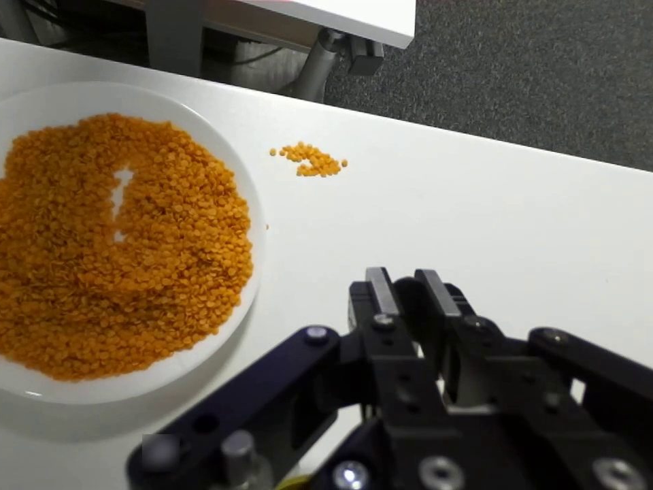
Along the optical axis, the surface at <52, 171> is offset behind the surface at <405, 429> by 0.189m.
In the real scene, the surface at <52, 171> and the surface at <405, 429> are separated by 0.263m, point to point.
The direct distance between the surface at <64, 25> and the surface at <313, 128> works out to 0.749m.
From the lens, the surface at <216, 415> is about 0.091m away.
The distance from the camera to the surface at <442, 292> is 0.150m.
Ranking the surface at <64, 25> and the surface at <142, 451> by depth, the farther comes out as the surface at <64, 25>.
